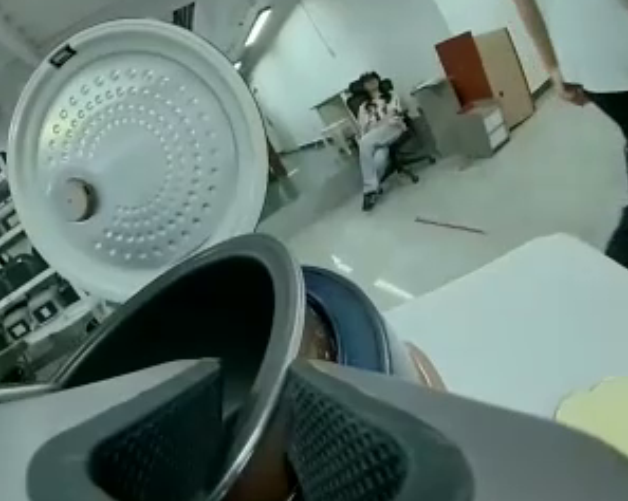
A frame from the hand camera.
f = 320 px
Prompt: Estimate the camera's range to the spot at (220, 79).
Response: 23.0cm

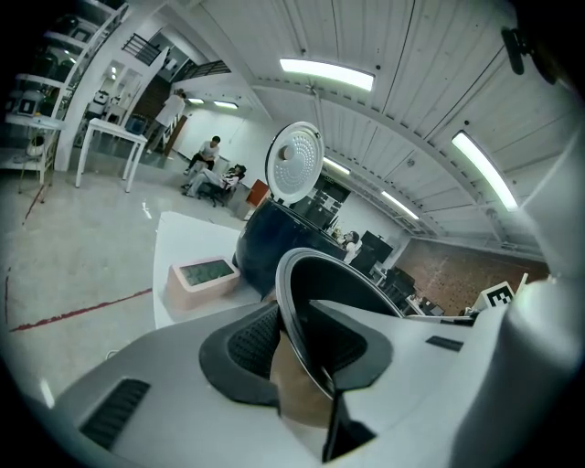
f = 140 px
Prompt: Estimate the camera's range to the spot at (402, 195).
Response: 313.3cm

